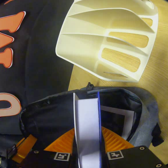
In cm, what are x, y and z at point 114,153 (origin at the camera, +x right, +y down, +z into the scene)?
(2.7, 6.8, 5.6)

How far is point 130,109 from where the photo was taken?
0.211 metres

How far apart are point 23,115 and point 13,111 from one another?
1.880 feet

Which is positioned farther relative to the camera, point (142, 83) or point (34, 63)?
point (34, 63)

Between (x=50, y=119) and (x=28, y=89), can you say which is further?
(x=28, y=89)

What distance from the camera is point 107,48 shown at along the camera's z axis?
1.076ft

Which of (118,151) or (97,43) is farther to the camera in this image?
(97,43)

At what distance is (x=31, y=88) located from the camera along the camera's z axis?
54.1 centimetres

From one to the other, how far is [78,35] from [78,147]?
1.174 ft

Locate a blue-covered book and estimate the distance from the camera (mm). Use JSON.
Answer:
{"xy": [87, 133], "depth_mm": 87}

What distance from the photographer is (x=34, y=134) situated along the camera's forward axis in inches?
7.46

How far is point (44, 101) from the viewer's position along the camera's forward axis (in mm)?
205

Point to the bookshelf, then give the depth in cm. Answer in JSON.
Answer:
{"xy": [107, 33], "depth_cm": 31.6}

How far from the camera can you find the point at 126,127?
215 millimetres

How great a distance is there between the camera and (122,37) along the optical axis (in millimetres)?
263

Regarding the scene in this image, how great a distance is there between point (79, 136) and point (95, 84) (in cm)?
35.6

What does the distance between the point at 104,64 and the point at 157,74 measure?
0.634 feet

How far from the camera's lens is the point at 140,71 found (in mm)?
221

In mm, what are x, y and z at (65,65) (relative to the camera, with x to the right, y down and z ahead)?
(-119, -141, 593)
